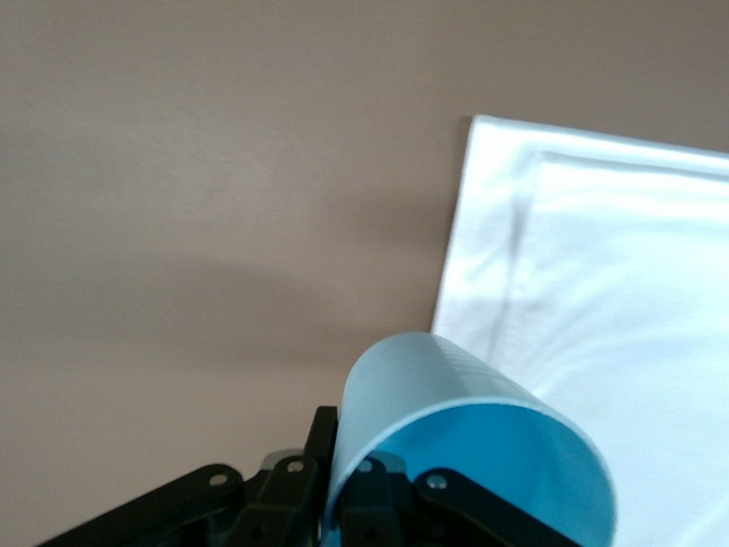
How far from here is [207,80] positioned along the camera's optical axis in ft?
0.87

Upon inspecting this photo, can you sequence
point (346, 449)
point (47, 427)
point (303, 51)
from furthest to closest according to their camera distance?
1. point (47, 427)
2. point (303, 51)
3. point (346, 449)

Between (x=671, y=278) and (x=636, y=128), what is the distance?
0.10m

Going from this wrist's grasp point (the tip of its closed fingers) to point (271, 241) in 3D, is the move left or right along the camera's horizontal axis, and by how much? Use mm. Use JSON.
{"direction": "left", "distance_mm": 51}

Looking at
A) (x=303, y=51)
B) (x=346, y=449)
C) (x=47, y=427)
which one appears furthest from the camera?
(x=47, y=427)

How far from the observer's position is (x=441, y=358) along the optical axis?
0.570 ft

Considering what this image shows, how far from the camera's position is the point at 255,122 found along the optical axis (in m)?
0.27

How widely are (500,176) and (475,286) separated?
71 mm

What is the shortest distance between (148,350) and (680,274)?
1.159 ft

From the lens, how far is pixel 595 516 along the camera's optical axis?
138mm

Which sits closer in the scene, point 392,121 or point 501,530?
point 501,530

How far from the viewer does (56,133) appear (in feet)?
0.88

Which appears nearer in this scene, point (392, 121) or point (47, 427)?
point (392, 121)

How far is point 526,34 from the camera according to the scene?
0.26 m

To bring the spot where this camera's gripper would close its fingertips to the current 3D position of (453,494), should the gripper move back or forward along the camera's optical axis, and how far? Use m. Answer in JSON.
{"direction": "back", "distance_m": 0.059}

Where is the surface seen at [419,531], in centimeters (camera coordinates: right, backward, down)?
(1.3, -10.9, 6.3)

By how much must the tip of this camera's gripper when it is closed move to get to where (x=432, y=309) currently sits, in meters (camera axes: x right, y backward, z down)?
(0.052, -0.126, -0.042)

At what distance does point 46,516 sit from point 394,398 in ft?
1.07

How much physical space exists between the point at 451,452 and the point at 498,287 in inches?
4.98

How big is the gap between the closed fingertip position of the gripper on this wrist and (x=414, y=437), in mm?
45

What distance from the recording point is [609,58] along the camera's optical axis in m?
0.26

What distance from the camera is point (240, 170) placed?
273 mm

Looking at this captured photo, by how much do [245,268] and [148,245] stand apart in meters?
0.06

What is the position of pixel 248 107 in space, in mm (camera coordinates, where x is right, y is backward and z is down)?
(-72, -267, -104)

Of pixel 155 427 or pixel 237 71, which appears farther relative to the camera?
pixel 155 427

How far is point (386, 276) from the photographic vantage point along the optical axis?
286 mm

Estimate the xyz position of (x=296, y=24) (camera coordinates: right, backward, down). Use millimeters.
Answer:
(-42, -259, -150)
